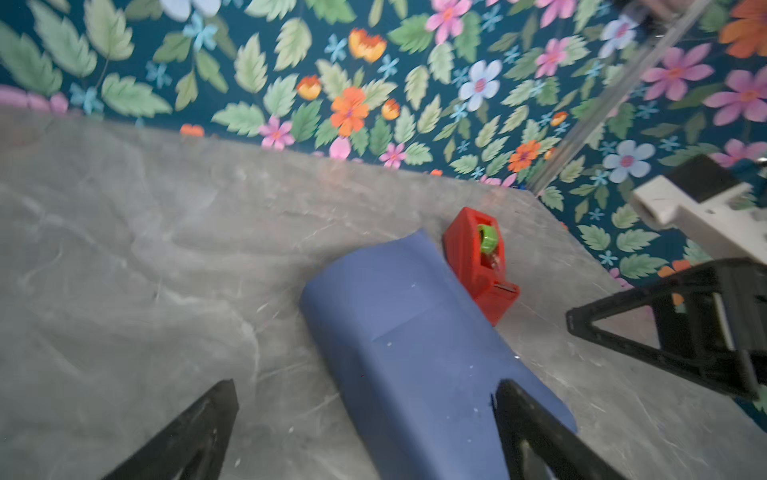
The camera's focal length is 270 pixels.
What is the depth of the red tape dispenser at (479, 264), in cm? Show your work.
Physical size: about 15.9 cm
Opposite edges: (461, 209), (498, 321)
Apparent size = sqrt((498 - 461)^2 + (321 - 209)^2) = 118 px
Depth = focal length * physical size / apparent size = 270 * 15.9 / 118 = 36.4 cm
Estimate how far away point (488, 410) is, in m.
0.19
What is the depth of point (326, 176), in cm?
46.5
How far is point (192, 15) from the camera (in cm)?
35.5
